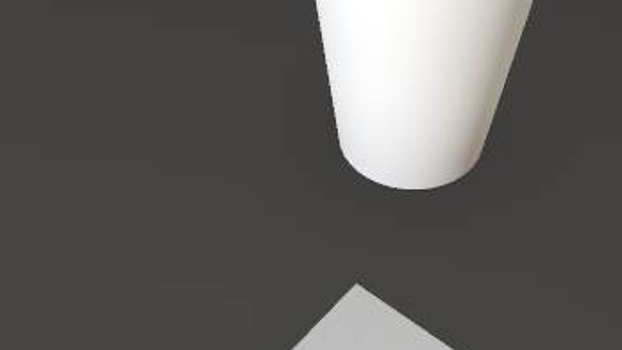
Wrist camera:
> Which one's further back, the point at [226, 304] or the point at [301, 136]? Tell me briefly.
The point at [301, 136] is the more distant one.
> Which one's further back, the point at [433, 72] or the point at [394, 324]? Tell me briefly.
The point at [433, 72] is the more distant one.
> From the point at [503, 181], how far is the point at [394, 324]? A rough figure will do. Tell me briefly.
Estimated: 10 centimeters.
